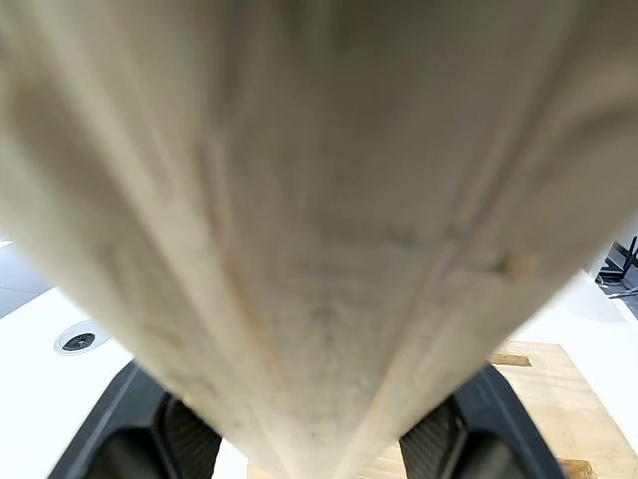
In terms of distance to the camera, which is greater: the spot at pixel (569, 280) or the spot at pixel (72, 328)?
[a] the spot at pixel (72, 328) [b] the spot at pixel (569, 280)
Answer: a
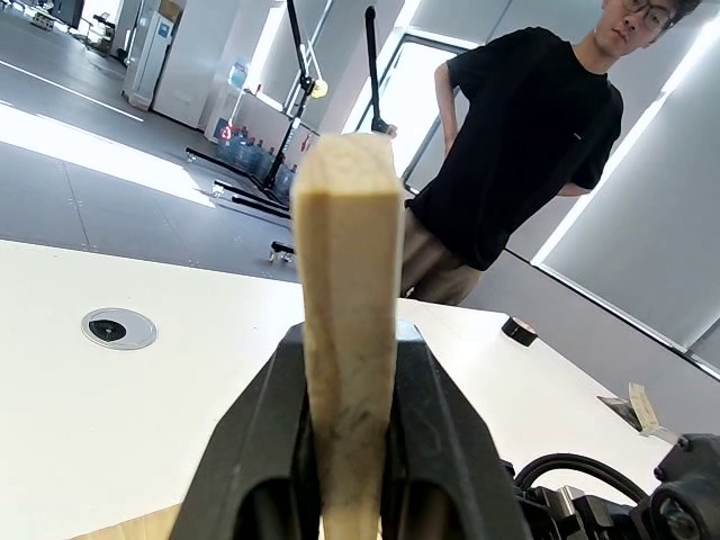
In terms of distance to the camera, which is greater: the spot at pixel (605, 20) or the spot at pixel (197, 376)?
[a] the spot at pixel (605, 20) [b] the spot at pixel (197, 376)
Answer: a
